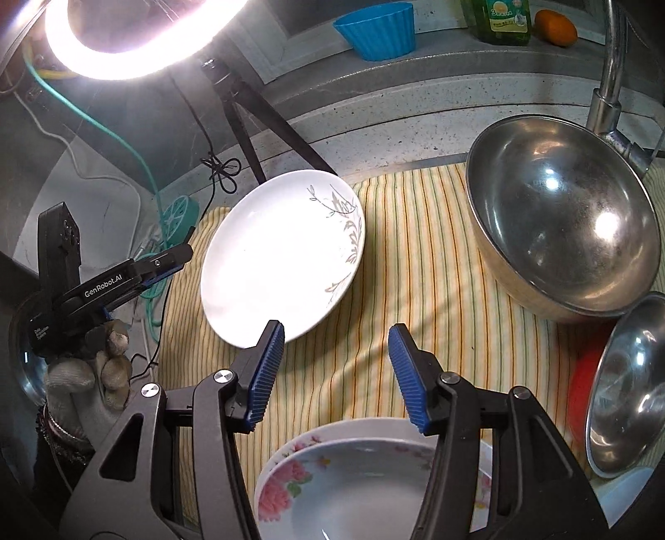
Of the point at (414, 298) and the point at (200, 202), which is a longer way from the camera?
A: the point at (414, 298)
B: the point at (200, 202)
B

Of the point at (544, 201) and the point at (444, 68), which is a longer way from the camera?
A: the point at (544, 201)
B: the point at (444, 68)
B

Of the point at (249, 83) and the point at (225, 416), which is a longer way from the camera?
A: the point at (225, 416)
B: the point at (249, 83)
B

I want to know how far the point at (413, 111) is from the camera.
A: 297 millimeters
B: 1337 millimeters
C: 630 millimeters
A

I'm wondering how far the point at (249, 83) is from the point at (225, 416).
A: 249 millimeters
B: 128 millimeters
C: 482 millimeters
C

